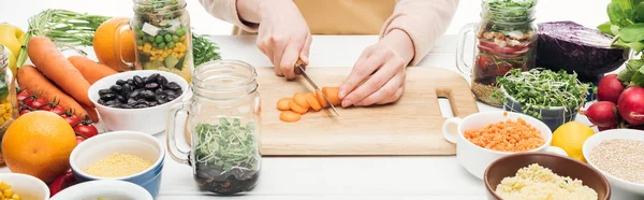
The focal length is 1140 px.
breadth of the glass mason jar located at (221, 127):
0.10 m
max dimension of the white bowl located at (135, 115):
0.10 m
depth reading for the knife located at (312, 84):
1.45 m
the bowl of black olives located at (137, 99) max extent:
0.11 m
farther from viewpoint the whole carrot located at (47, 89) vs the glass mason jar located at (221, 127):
The whole carrot
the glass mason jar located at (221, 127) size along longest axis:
0.14 m
